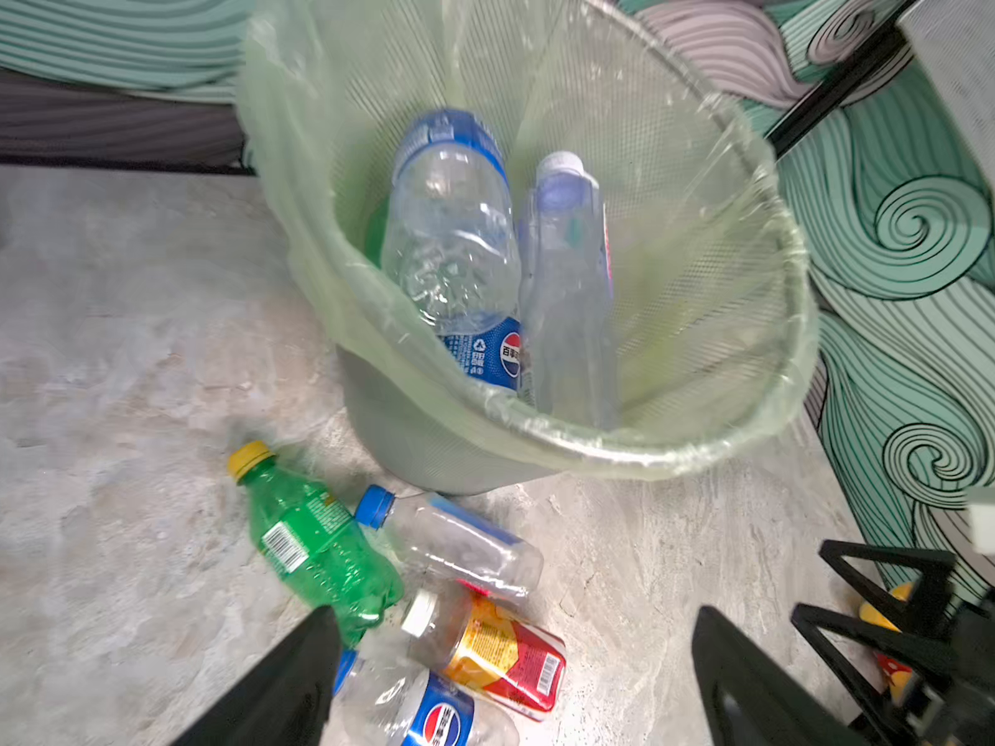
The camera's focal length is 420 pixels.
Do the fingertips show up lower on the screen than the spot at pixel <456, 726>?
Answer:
no
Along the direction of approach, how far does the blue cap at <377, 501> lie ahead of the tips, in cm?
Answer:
approx. 20.4 centimeters
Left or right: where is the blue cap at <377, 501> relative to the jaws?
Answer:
left
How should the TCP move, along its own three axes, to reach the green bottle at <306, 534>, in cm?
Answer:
14.5 centimeters left, then 13.5 centimeters down, then 16.1 centimeters forward
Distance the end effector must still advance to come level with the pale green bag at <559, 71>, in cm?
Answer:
approx. 26.3 centimeters
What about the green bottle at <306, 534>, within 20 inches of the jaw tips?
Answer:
yes
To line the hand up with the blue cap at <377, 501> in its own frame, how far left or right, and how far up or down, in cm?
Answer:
10.9 centimeters left, then 14.5 centimeters down
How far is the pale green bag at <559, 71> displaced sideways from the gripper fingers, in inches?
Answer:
1.3 inches right
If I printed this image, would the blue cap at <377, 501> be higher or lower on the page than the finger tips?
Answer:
higher
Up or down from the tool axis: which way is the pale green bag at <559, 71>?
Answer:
up
